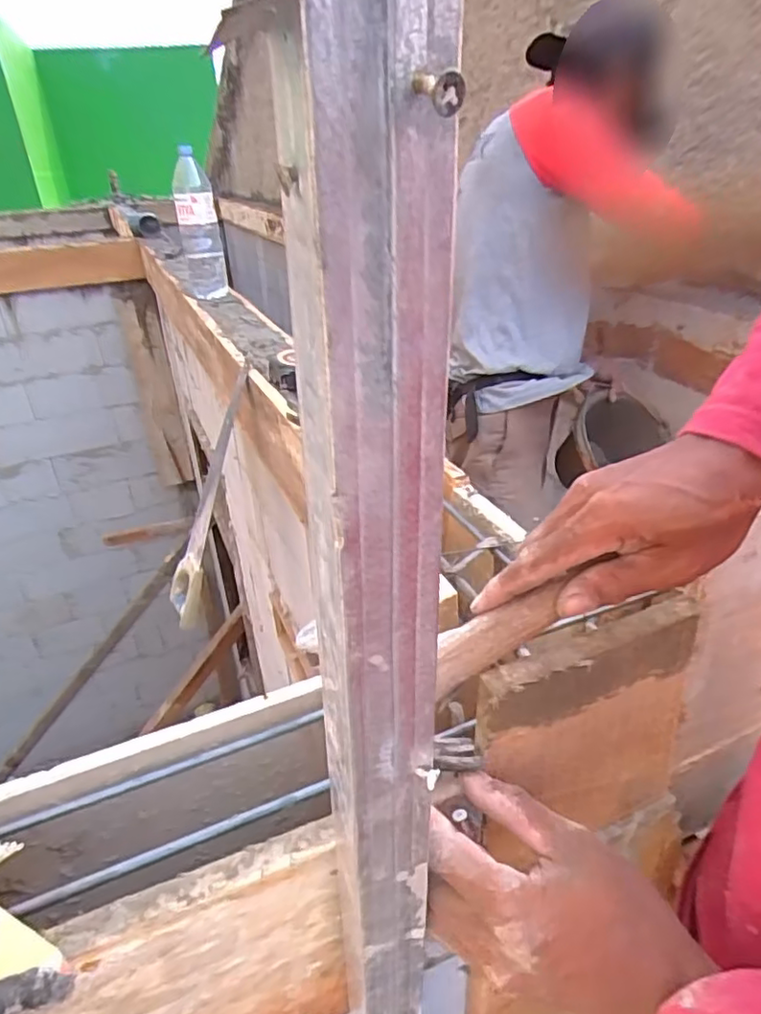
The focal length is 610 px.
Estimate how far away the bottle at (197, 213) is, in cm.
148.7
